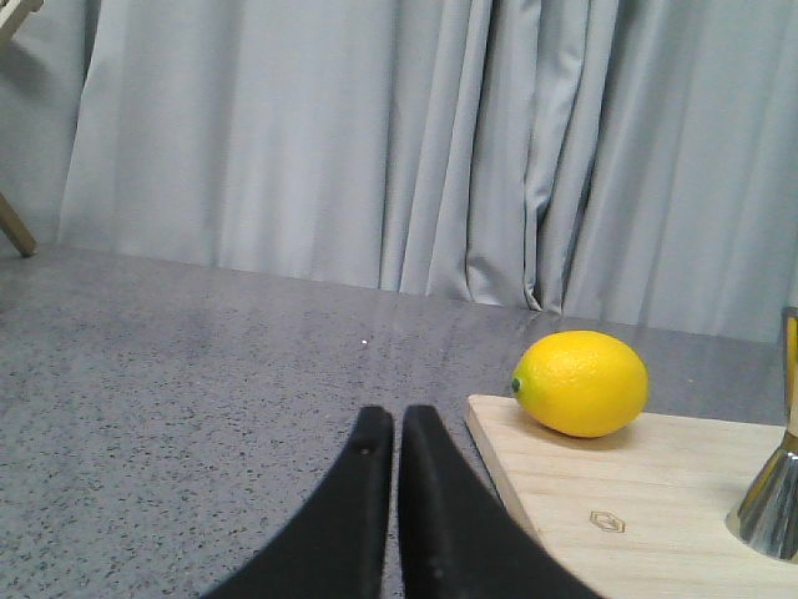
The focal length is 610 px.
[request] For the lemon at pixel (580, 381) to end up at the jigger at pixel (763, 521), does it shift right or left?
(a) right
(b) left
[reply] a
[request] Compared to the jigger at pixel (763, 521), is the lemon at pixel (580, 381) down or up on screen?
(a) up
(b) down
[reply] a
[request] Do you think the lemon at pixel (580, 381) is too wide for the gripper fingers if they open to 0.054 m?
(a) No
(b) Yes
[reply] b
